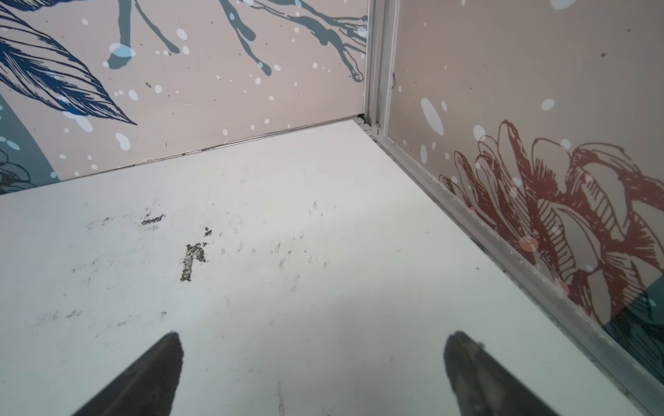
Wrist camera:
Along the viewing direction, how far away is pixel (573, 185), in centimeters? Use a full sentence.
Pixel (573, 185) is at a depth of 25.8 cm.
Tell me: pixel (183, 322) or pixel (378, 177), which is nearer the camera? Use a full sentence.
Between pixel (378, 177) and pixel (183, 322), the nearer to the camera turns out to be pixel (183, 322).
If I drew a straight line from pixel (18, 24) to pixel (573, 185), how long would it be, in centimeters? Use a full sentence.
The straight-line distance between pixel (18, 24) and pixel (573, 185) is 65.9 cm.
Pixel (44, 191) vs pixel (18, 24), which is nearer the lens? Use a full sentence.
Between pixel (18, 24) and pixel (44, 191), the nearer to the camera turns out to be pixel (18, 24).
Out of pixel (126, 315) and pixel (529, 105), which one is the farther away? Use a full sentence.
As for pixel (126, 315) and pixel (529, 105), the farther away is pixel (529, 105).
What's the spatial distance between pixel (529, 105) and pixel (183, 322), in centimeters? Use a full sentence.
Measured point to point, pixel (529, 105) and pixel (183, 322) are 37.7 cm apart.
